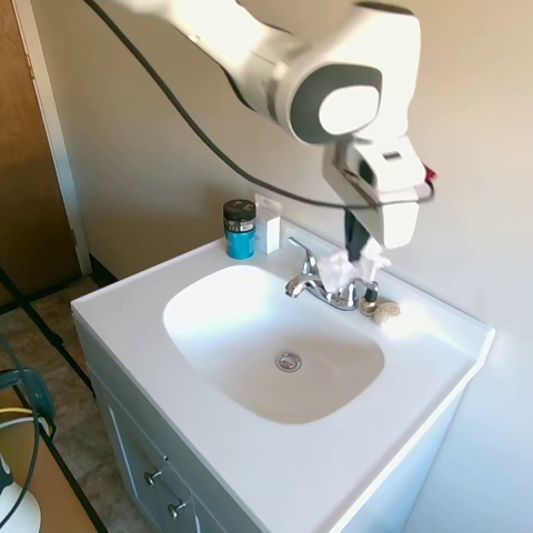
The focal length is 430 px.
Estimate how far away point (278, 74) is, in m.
0.44
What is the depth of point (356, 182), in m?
0.57
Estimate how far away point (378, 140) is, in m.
0.51
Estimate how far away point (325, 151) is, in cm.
63.9
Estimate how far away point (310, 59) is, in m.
0.42
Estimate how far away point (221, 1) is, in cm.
43.4
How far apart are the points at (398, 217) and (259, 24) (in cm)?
26.6
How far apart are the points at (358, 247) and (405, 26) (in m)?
0.30
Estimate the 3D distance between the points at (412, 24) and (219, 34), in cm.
19.8
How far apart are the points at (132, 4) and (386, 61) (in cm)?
25.3
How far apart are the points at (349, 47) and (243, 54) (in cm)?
12.3
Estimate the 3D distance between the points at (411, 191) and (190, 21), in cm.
29.8
